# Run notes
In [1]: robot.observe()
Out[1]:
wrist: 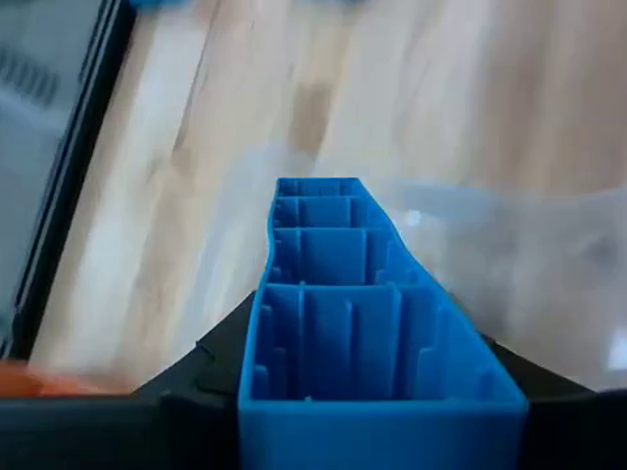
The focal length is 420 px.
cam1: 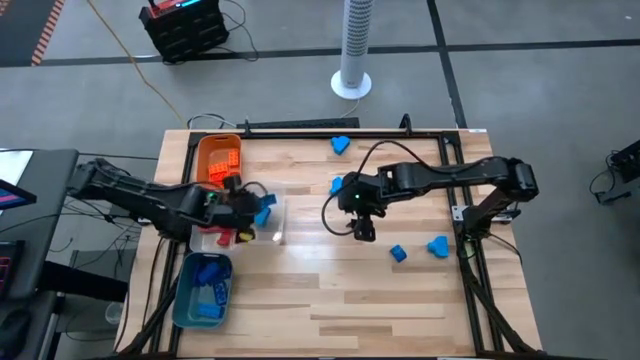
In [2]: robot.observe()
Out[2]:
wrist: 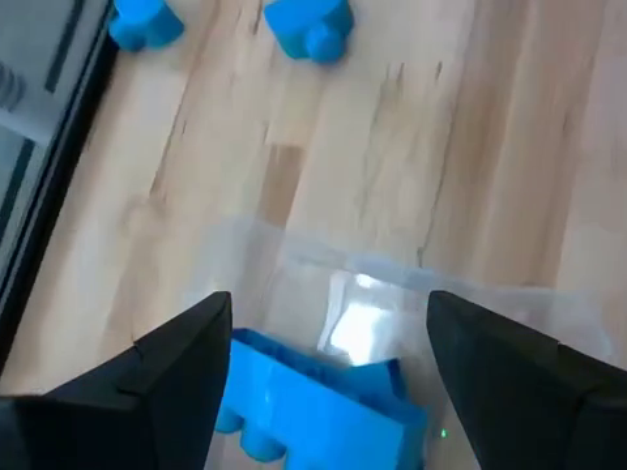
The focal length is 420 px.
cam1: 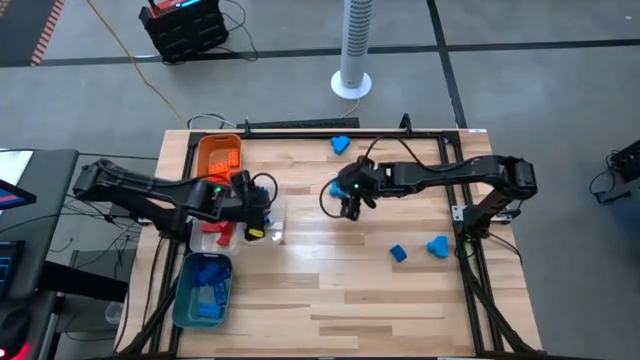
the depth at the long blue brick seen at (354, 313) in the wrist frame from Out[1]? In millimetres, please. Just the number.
88
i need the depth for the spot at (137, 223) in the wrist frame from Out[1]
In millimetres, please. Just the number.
340
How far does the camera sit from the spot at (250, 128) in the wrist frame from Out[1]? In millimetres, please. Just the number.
318
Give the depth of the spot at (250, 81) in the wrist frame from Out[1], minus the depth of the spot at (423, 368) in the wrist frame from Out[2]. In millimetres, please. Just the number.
68
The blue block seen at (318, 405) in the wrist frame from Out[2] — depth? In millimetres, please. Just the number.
203
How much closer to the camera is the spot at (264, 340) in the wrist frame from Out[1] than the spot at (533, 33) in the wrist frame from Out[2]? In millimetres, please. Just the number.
210
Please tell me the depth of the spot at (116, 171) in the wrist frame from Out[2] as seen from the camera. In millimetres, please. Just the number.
371
